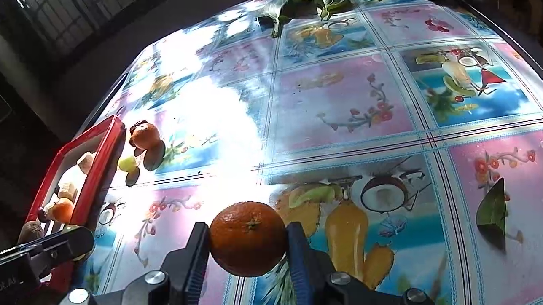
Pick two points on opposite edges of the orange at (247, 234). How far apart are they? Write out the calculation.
True size ≈ 3.6 cm
Edge pixels: (244, 201), (252, 277)
Size in pixels = √((252 − 244)² + (277 − 201)²) = 76 px
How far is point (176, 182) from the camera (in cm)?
26.1
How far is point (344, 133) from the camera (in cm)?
20.8
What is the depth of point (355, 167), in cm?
18.4
